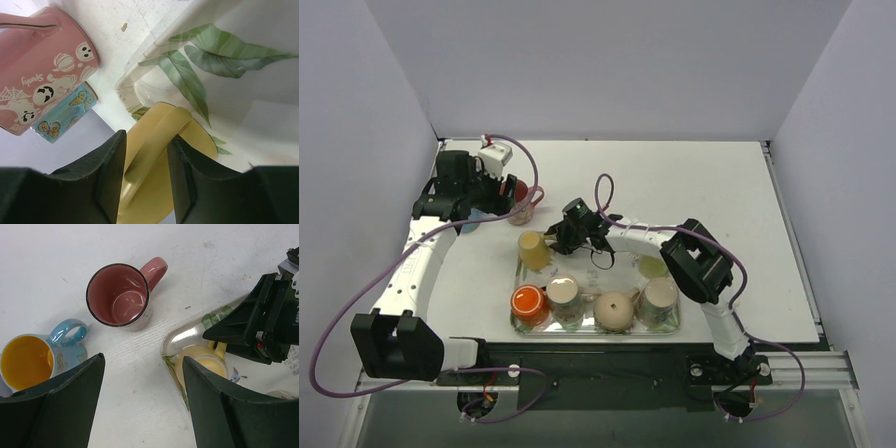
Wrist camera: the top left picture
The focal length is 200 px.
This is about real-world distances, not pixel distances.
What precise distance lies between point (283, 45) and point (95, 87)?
0.989 feet

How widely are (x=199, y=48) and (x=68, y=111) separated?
285mm

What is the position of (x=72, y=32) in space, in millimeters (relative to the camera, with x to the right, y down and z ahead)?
(-76, -78, 191)

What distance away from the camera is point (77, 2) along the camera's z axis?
0.557 feet

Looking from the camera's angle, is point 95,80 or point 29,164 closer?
point 95,80

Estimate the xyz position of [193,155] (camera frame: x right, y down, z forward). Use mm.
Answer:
(21, 21, 93)

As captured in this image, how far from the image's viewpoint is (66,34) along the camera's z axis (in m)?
0.19

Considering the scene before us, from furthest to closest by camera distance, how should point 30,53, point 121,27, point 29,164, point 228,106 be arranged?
point 29,164
point 30,53
point 121,27
point 228,106

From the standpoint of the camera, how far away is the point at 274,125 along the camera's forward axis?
0.345 ft

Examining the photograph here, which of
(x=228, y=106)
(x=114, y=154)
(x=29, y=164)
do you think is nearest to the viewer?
(x=114, y=154)

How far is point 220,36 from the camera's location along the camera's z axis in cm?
9.0

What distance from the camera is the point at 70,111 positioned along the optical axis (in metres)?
0.34

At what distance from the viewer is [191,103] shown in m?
0.15

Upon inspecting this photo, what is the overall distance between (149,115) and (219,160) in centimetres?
8.2

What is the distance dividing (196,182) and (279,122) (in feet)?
0.22

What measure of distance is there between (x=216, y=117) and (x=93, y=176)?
102 millimetres

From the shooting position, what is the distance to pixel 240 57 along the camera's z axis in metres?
0.09

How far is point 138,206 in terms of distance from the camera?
0.14 meters

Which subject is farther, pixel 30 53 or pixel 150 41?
pixel 30 53

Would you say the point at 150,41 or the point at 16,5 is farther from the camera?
the point at 16,5

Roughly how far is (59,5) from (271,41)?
20.3cm

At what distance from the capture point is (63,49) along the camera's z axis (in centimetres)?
18.8

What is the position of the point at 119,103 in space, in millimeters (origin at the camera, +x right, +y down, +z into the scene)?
(-46, -13, 306)
